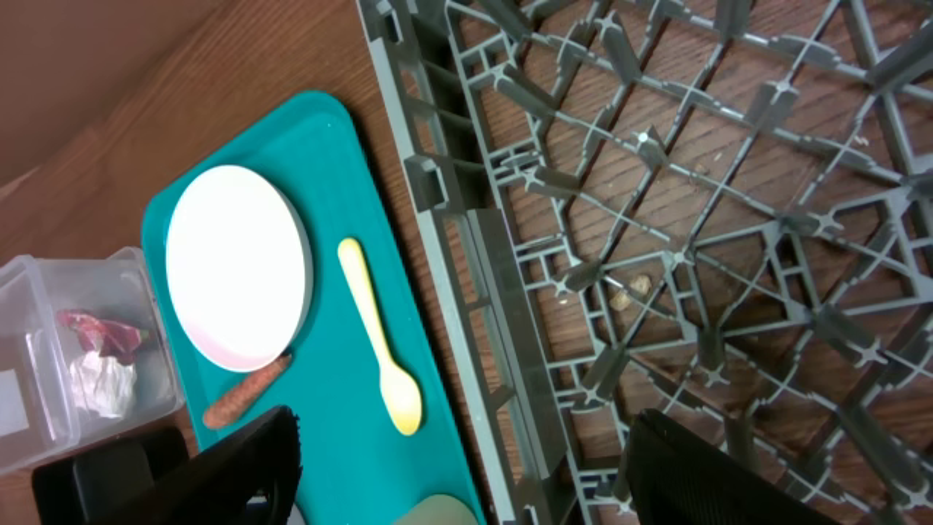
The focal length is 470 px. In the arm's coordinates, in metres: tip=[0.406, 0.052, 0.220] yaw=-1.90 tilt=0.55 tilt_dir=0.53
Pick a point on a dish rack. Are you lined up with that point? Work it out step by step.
Dish rack: pixel (519, 148)
Spot straight below the gripper: (614, 292)
Offset right in the picture ~ -0.059 m
Offset up in the picture ~ 0.091 m
Picture right, in the arm's axes = (cos(yaw), sin(yaw)) = (cos(-1.90), sin(-1.90)) = (-0.323, -0.946)
Picture up, in the arm's axes = (-sin(yaw), cos(yaw)) = (0.946, -0.323)
Move = offset right * picture right + offset up * picture up = -0.059 * (-0.323, -0.946) + 0.091 * (0.946, -0.323) = (0.105, 0.026) m
Target = tip + move = (0.406, 0.052) + (0.105, 0.026) = (0.511, 0.078) m
Length of the move = sqrt(0.105**2 + 0.026**2) = 0.108 m
Lined up (within 0.02 m)? 0.108 >= 0.02, so no
